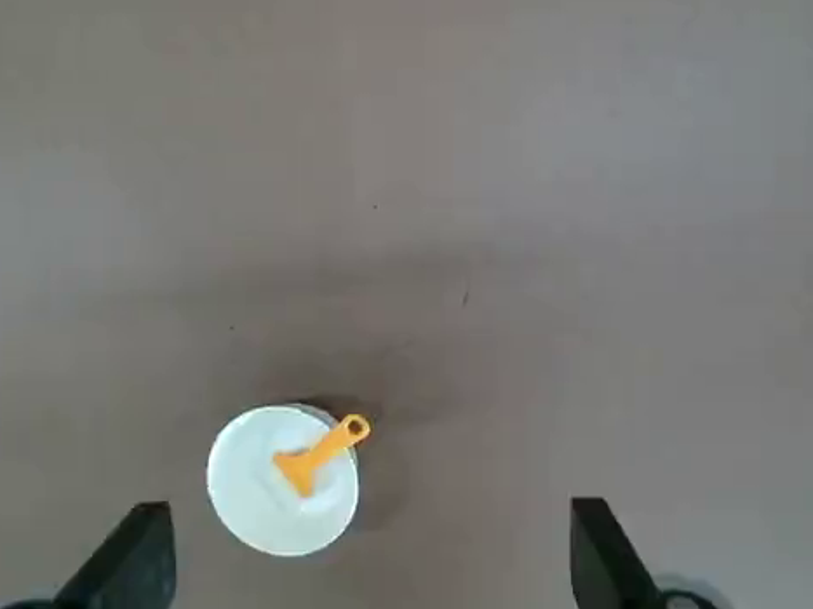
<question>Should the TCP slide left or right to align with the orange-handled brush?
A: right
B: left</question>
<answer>B: left</answer>
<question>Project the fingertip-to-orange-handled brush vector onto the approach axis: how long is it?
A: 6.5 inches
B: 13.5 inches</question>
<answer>B: 13.5 inches</answer>
